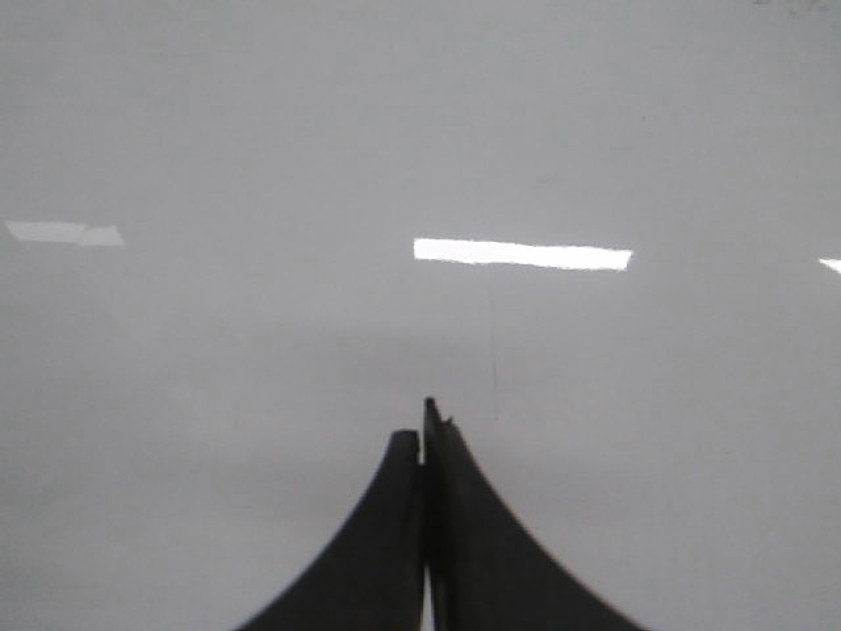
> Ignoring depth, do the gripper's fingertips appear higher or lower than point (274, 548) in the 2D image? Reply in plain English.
The gripper's fingertips are higher in the 2D image.
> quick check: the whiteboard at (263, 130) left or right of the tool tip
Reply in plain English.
With the gripper as reference, the whiteboard at (263, 130) sits to the left.
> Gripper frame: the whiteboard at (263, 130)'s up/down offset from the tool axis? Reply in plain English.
For the arm to point straight at the whiteboard at (263, 130), its up/down shift in the gripper's own frame is 1.5 inches up.
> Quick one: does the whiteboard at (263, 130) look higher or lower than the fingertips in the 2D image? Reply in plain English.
In the 2D image, the whiteboard at (263, 130) appears higher than the fingertips.
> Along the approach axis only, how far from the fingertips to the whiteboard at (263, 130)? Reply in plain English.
The along-axis distance from the fingertips to the whiteboard at (263, 130) works out to 9.0 inches.
